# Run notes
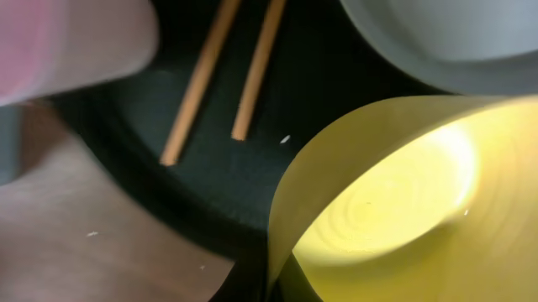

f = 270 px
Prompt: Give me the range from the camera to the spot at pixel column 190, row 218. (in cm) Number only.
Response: 18.3

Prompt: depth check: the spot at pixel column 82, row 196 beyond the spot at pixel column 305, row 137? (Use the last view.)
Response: Yes

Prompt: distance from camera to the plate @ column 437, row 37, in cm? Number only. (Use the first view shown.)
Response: 14.3

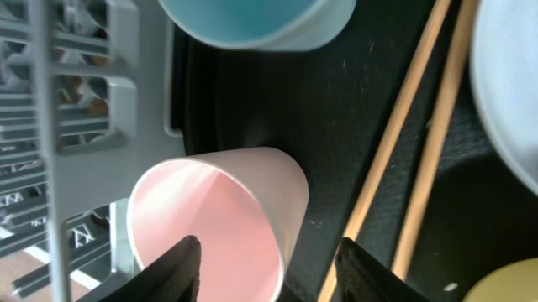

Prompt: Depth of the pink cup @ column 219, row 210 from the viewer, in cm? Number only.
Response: 16.0

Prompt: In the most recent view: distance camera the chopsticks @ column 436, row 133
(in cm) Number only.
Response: 14.2

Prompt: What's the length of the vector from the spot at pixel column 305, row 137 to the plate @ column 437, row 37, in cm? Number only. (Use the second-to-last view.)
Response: 8.8

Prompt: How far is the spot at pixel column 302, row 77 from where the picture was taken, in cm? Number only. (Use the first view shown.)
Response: 15.7

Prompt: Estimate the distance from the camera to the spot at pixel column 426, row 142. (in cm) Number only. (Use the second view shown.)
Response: 14.7

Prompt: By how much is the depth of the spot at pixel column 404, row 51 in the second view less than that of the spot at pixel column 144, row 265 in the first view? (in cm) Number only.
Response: 7.1

